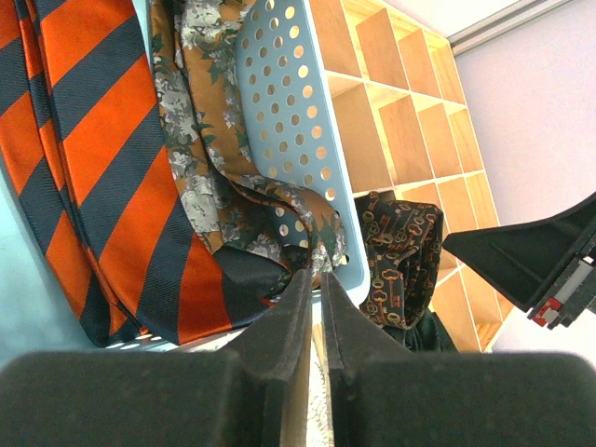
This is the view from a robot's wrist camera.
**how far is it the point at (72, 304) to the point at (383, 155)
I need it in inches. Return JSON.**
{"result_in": 11.4}

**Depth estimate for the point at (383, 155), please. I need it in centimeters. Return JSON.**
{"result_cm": 38.9}

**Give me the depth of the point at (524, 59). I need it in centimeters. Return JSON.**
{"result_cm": 60.9}

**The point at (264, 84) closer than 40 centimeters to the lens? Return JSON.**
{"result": true}

